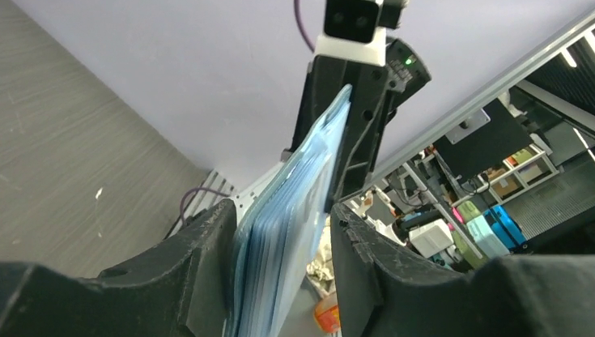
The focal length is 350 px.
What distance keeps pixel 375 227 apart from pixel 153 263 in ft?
5.277

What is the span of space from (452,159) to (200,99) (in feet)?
2.320

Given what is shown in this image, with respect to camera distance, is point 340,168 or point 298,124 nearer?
point 340,168

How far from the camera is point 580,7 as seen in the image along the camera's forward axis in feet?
2.346

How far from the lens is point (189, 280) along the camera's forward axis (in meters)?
0.077

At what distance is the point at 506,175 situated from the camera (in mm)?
5160

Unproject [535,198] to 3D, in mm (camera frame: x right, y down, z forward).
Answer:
(3214, 408, 4791)

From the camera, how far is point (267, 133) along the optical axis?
35.15 inches

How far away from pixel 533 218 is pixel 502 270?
5.557m

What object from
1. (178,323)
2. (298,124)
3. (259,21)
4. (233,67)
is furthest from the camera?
(233,67)

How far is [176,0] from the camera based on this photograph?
76.7 centimetres

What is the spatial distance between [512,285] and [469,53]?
2.827ft

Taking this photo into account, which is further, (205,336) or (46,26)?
(46,26)

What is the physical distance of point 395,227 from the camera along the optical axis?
61.79 inches

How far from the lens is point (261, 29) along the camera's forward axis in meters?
0.783

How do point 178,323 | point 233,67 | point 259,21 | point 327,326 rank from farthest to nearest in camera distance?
point 327,326
point 233,67
point 259,21
point 178,323

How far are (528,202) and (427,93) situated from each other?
4.953 m

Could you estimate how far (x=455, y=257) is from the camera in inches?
185.50

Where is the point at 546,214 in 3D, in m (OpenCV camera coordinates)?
(3.202, 0.588, 4.575)

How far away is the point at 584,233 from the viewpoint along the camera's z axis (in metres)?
4.205

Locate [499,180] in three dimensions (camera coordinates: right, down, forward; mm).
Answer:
(2966, 170, 5193)

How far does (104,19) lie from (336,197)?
0.831 metres

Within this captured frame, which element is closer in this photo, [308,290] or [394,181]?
[308,290]
